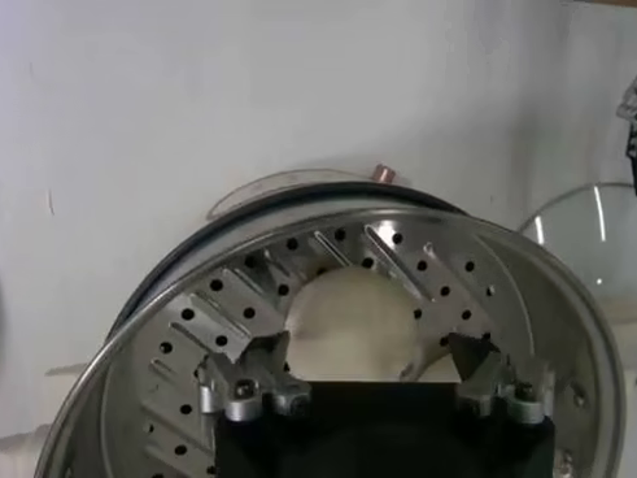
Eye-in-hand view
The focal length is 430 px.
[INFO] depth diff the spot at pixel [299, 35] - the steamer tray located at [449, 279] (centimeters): 8
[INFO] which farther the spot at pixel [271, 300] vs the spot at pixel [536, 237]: spot at pixel [536, 237]
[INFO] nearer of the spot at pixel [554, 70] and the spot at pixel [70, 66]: spot at pixel [70, 66]
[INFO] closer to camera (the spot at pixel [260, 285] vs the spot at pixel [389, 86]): spot at pixel [260, 285]
